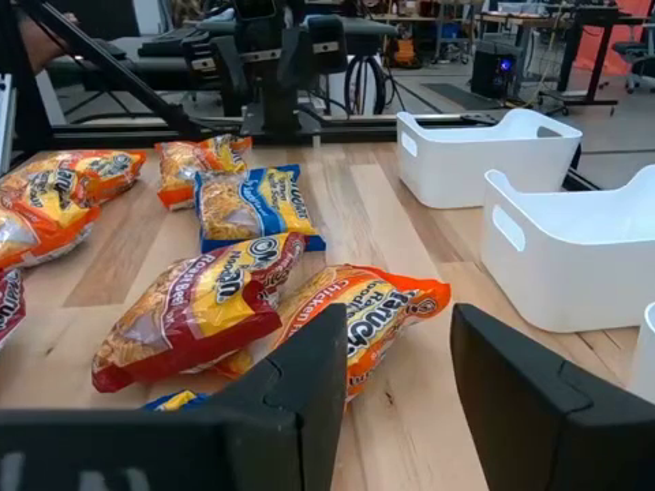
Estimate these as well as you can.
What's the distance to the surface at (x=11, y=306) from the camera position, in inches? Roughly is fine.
roughly 9 inches

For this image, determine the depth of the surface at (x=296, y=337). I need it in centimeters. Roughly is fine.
roughly 8 centimeters

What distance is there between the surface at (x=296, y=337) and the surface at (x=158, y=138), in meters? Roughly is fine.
roughly 0.71 meters

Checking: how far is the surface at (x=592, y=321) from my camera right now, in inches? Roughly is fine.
roughly 12 inches

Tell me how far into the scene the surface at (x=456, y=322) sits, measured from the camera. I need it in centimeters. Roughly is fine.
roughly 10 centimeters

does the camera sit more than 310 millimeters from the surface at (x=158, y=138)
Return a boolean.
true

